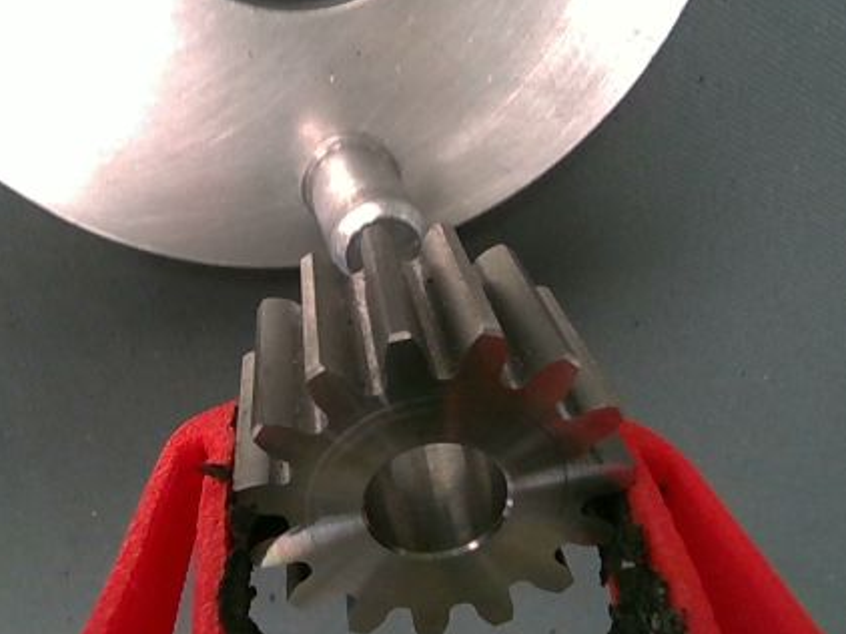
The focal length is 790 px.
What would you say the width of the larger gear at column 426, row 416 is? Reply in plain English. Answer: 3.8 centimeters
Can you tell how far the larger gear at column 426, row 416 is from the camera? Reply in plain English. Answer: I'd say 7.5 centimeters.
